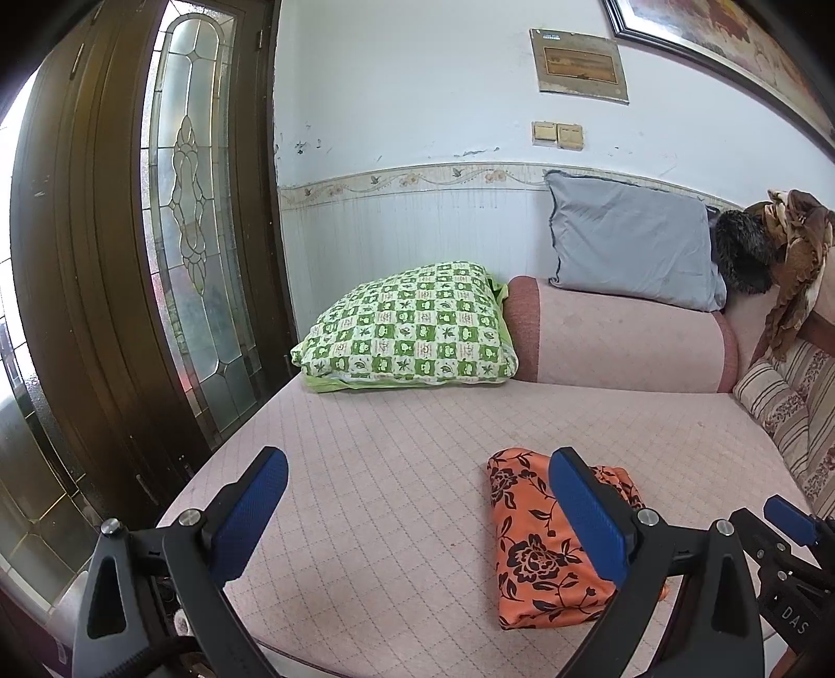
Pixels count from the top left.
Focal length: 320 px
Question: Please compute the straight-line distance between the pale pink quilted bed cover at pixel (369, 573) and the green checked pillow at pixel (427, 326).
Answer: 52.7 cm

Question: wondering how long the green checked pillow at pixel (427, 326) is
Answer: 47.7 cm

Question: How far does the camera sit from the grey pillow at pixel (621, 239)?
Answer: 74.9 cm

